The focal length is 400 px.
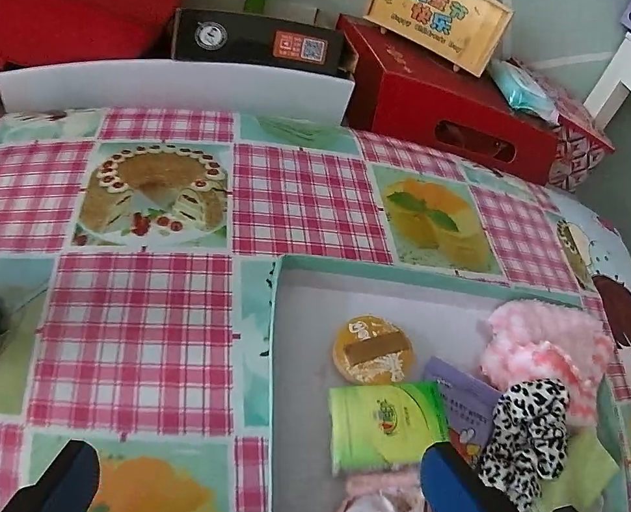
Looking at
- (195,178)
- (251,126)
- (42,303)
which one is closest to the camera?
(42,303)

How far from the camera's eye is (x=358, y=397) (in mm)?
202

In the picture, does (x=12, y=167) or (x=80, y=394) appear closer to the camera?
(x=80, y=394)

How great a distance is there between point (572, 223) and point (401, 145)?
0.260 meters

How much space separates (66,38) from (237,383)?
1.292 ft

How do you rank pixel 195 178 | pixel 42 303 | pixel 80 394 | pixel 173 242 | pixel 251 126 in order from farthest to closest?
1. pixel 251 126
2. pixel 195 178
3. pixel 173 242
4. pixel 42 303
5. pixel 80 394

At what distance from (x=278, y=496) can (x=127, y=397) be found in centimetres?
10.0

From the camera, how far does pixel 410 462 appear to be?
0.179 metres

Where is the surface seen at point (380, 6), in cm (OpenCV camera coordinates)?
(11.4, -39.4, 53.1)

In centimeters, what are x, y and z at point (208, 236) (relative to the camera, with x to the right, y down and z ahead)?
(-7.5, -1.5, 27.6)

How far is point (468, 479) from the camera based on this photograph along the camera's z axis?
0.084 m

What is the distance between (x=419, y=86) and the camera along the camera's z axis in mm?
470

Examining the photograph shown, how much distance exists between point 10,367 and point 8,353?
10mm

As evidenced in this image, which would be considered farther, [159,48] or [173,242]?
[159,48]

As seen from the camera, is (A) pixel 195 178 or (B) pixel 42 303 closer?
(B) pixel 42 303

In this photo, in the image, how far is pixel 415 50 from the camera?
1.832 ft

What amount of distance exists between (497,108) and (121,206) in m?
0.508

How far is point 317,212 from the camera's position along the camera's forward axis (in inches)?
12.55

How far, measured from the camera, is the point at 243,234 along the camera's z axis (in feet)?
0.935

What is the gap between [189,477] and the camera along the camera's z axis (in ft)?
0.579

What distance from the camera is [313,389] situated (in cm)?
22.4

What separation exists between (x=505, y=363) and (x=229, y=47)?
1.247ft

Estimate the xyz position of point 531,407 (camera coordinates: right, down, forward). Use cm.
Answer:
(13.3, 8.2, 20.1)
